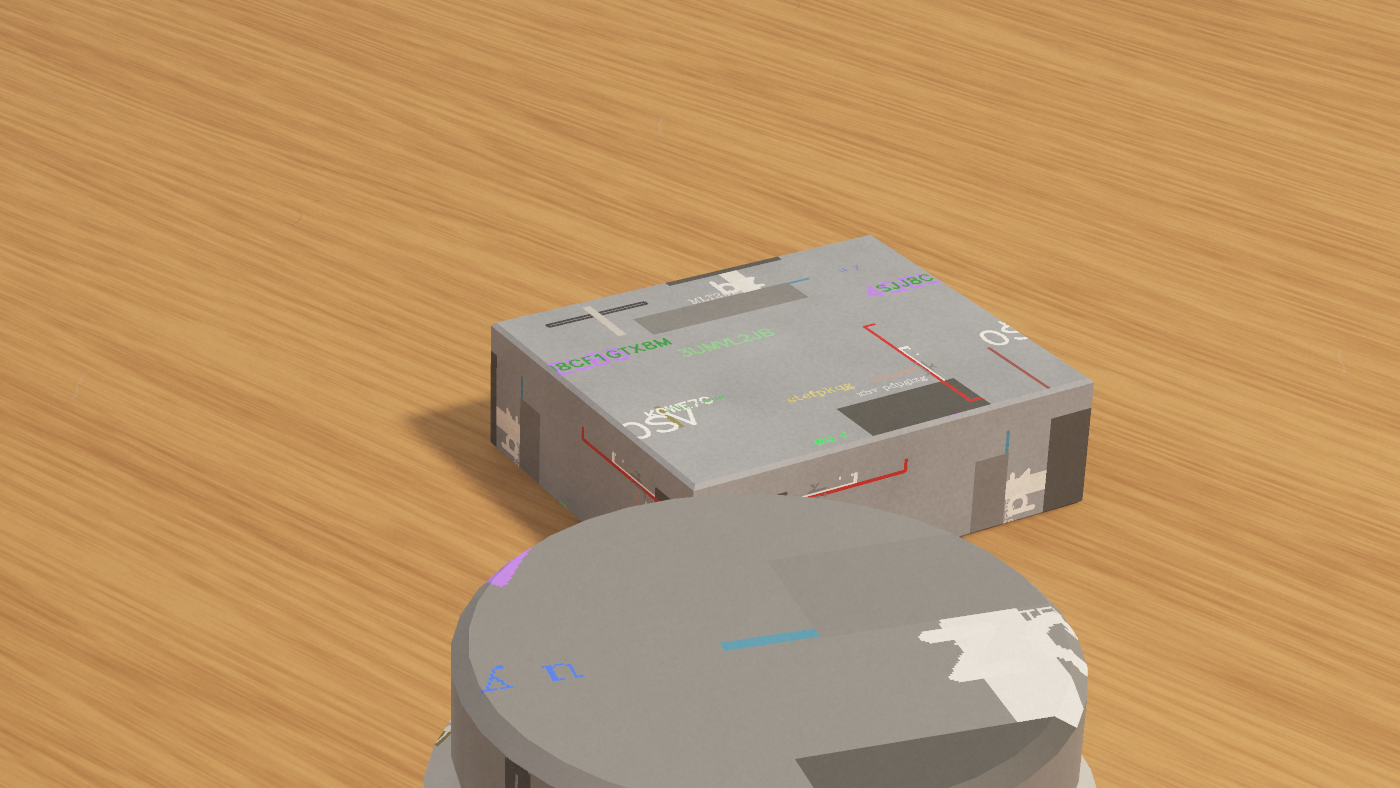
Input: how far between point 953,277 and the box seen at 793,394
Use centimeters. No need to be exact. Answer in a sentence.
Output: That's roughly 12 cm.
Input: Okay, point 953,277 versus the box seen at 793,394: which one's closer to the camera? Answer in a sentence.
Output: The closer one is the box seen at 793,394.
Input: How much distance lies between point 827,348 and point 1248,577, point to point, in centimeters? No need to be exact. Tell me briefly.
Output: Looks like 9 cm.
